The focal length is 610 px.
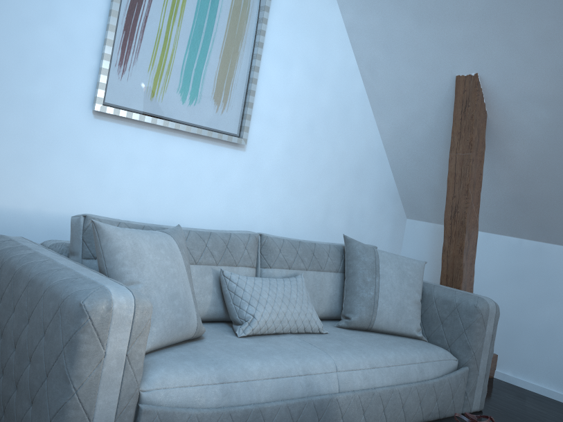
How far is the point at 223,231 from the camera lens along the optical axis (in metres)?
2.93

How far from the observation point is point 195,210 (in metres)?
3.50

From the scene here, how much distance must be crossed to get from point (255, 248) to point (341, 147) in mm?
1477

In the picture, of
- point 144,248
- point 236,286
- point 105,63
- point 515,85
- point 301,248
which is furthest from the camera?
point 515,85

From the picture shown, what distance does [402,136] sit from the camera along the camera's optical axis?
171 inches

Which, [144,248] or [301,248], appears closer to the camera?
[144,248]

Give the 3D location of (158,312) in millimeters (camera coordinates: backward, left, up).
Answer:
(-2218, 444, -365)

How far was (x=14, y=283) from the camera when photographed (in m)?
2.11

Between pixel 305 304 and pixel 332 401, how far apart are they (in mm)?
536

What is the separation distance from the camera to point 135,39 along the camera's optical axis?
3070mm

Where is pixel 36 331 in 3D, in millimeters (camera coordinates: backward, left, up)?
(-1912, 761, -373)

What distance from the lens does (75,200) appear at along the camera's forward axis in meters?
3.02

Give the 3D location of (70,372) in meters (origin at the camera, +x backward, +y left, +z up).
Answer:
(-1.76, 0.60, -0.46)

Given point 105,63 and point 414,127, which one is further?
point 414,127

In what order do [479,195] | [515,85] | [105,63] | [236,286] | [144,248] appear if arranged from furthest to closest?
[479,195] → [515,85] → [105,63] → [236,286] → [144,248]

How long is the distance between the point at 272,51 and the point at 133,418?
2448mm

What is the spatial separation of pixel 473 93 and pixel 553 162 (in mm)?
619

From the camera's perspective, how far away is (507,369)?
412 centimetres

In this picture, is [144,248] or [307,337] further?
[307,337]

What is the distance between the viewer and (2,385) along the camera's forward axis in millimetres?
2061

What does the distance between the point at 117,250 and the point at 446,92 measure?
2479 millimetres

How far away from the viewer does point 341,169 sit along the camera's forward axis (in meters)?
4.26

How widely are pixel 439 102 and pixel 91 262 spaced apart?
249cm
